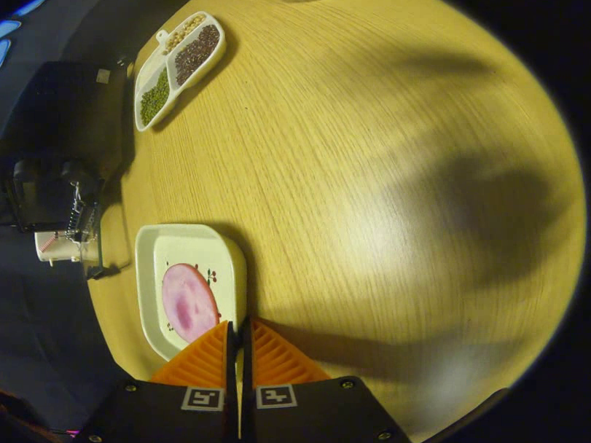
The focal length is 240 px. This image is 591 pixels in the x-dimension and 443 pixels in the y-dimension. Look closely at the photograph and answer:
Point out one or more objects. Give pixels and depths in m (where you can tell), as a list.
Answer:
- white square plate (226, 251)
- black electric oven (58, 142): 0.140 m
- wooden tabletop (386, 178): 0.095 m

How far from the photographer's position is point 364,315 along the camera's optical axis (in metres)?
0.101

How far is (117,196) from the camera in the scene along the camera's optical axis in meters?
0.273

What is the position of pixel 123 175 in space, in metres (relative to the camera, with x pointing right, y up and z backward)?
(-0.234, 0.078, -0.255)

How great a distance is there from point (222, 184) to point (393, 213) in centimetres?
10.6

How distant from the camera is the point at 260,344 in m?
0.104

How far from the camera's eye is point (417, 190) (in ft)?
0.289

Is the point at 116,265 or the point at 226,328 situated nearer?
the point at 226,328

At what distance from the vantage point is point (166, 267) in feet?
0.593

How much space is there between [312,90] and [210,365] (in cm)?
16.1

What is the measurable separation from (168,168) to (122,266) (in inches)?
8.72

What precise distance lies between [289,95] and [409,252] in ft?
0.358

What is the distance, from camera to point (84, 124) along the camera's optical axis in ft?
0.555

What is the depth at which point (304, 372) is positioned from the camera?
3.17 inches

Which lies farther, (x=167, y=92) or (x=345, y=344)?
(x=167, y=92)

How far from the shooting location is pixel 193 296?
15.3 centimetres

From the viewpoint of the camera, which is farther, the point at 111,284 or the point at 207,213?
the point at 111,284

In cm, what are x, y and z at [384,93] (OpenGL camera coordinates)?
(4.7, 6.7, -8.9)
